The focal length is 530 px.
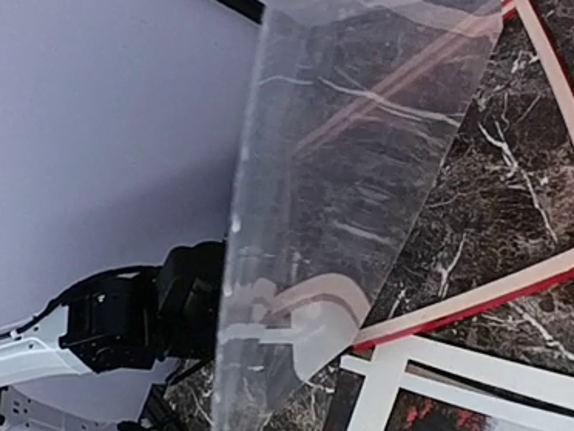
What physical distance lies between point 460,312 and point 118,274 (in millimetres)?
334

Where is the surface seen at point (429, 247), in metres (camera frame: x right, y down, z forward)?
(0.155, 0.035, 0.562)

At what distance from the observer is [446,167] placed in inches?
22.67

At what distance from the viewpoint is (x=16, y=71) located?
735mm

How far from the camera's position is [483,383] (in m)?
0.450

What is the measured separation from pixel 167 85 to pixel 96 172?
0.194 meters

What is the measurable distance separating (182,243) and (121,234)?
115 millimetres

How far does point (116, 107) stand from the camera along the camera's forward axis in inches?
32.79

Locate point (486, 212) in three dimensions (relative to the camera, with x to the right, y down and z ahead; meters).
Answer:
(0.204, -0.002, 0.515)

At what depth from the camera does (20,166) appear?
29.93 inches

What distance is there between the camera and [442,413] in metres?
0.471

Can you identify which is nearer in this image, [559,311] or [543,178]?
[559,311]

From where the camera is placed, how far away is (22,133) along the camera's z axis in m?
0.754

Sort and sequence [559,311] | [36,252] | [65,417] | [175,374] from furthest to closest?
[175,374] → [36,252] → [65,417] → [559,311]

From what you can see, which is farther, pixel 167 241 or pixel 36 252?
pixel 167 241

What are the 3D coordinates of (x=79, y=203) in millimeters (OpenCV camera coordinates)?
(-340, -19, 821)

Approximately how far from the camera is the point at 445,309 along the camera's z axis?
1.690 ft

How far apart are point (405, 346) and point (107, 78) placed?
62.4 cm

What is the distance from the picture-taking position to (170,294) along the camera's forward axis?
1.410 feet

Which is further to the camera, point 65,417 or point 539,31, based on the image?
point 65,417

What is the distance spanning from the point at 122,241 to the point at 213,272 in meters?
0.487

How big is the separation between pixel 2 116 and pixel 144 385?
1.800 feet

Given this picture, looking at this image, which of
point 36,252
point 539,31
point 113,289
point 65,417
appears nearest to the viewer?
point 113,289
